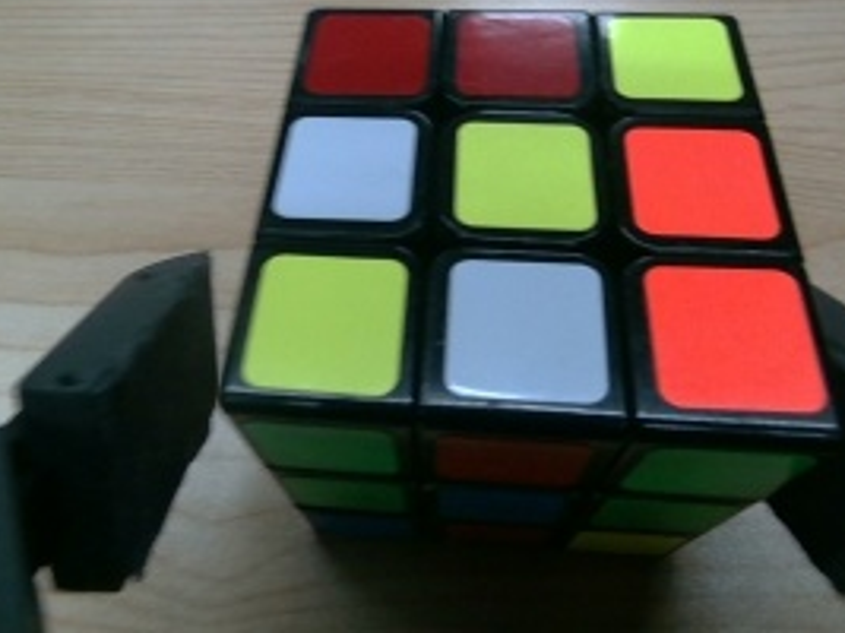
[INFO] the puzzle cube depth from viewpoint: 6.0 centimeters
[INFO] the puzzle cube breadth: 4.8 centimeters
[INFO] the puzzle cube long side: 7.0 centimeters
